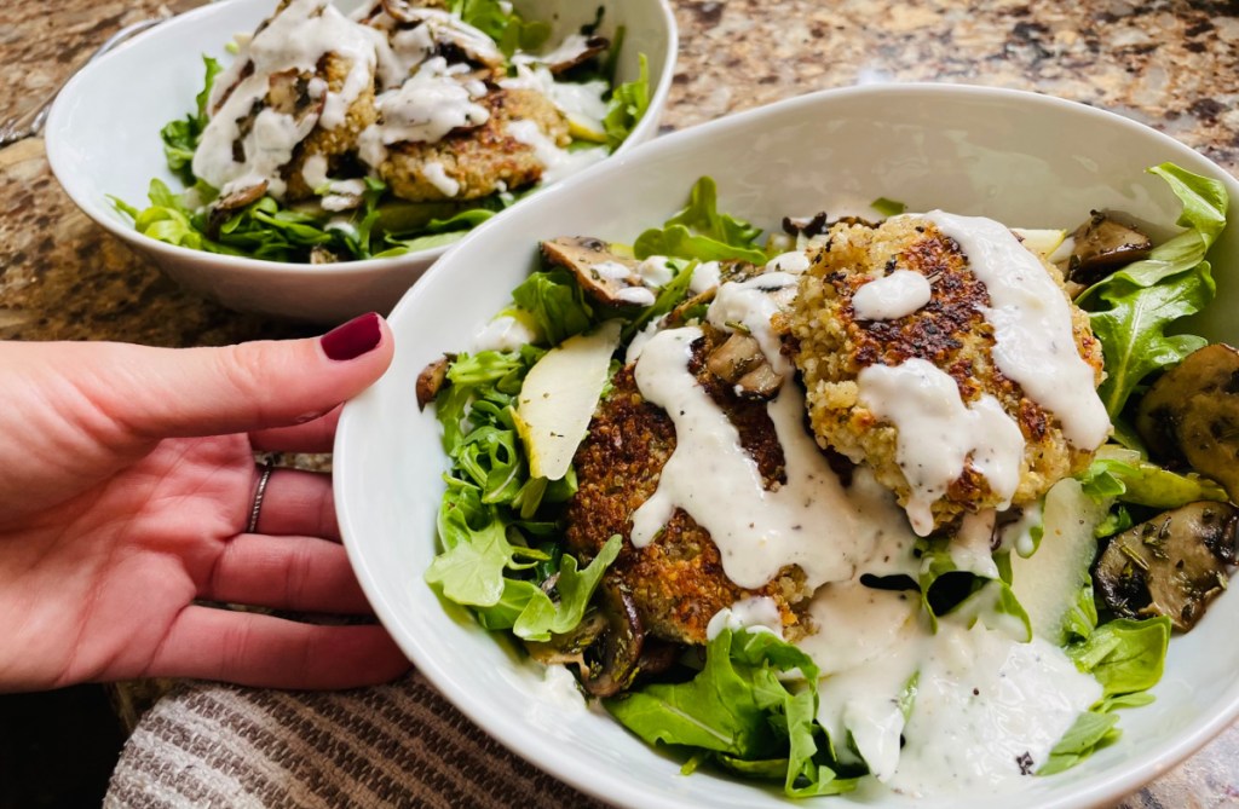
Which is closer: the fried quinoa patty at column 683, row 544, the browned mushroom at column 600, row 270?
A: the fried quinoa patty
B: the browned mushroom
A: the fried quinoa patty
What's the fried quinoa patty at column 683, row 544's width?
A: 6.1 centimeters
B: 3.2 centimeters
A: 6.1 centimeters
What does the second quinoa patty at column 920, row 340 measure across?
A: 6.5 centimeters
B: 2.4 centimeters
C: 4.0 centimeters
A: 6.5 centimeters
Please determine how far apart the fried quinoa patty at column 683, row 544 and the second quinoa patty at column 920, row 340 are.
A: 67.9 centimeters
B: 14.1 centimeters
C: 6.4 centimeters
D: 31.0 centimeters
C: 6.4 centimeters
